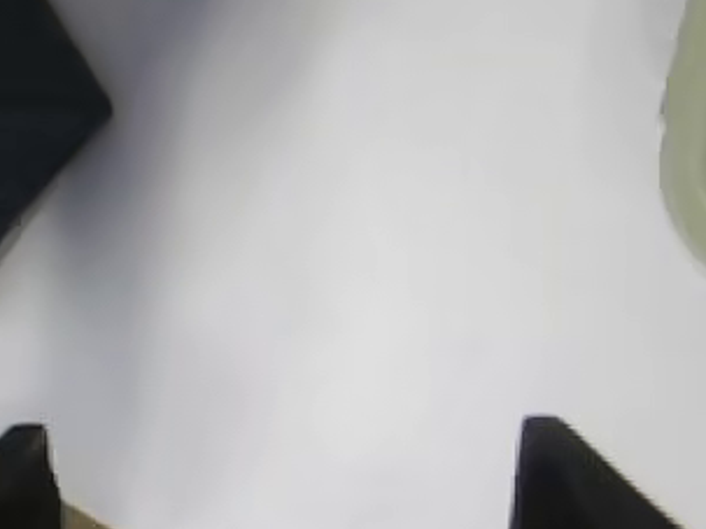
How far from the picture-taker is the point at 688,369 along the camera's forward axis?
0.296 m

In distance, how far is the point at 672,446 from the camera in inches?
11.78

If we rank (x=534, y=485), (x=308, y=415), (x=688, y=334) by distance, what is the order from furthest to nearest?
(x=308, y=415) > (x=688, y=334) > (x=534, y=485)

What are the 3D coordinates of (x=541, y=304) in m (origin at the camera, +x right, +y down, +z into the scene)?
(0.052, 0.011, 0.317)

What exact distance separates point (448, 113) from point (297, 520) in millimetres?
137

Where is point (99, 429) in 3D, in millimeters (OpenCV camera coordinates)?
(-92, 60, 408)

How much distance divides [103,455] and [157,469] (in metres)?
0.026

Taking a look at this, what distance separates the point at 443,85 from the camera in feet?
1.083

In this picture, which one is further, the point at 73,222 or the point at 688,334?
the point at 73,222

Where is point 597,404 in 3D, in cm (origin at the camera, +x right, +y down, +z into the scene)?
(6.5, 3.7, 30.9)

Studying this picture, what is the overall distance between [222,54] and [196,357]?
101 mm

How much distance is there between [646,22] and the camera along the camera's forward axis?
29.9 cm

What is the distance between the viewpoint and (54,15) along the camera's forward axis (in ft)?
1.324

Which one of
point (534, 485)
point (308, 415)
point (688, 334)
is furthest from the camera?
point (308, 415)

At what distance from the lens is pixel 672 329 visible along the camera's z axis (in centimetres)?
29.8

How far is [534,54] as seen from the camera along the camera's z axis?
31.5cm

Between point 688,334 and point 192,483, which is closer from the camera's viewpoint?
point 688,334

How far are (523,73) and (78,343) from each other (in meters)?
0.193

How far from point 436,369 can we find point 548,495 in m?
0.233

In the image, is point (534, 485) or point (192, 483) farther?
point (192, 483)

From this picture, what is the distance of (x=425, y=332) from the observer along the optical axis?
13.23 inches

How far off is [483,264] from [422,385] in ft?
0.134

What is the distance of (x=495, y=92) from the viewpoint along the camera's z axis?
32.2 cm
